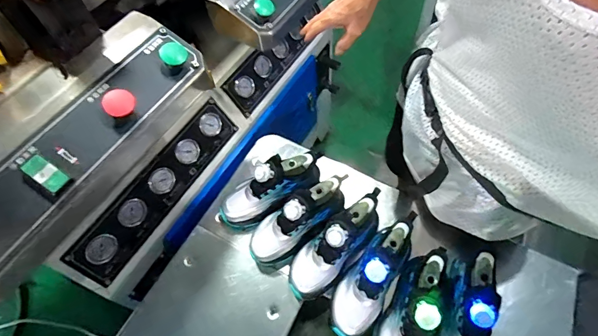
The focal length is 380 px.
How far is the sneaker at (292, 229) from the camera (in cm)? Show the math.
Edges: (255, 262), (346, 174)
Physical span parallel to the image plane ≈ 21.7 cm
Apparent span = √((346 - 255)² + (262 - 174)²) = 127 px
Distance from the camera = focal length · physical span / apparent span = 380 · 21.7 / 127 = 64.9 cm
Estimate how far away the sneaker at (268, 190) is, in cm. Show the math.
Edges: (219, 220), (316, 152)
Physical span parallel to the image plane ≈ 21.5 cm
Apparent span = √((316 - 219)² + (220 - 152)²) = 118 px
Distance from the camera = focal length · physical span / apparent span = 380 · 21.5 / 118 = 69.2 cm
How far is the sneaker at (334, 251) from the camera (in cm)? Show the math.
Edges: (380, 191), (289, 282)
Physical span parallel to the image plane ≈ 21.5 cm
Apparent span = √((380 - 289)² + (282 - 191)²) = 129 px
Distance from the camera = focal length · physical span / apparent span = 380 · 21.5 / 129 = 63.3 cm
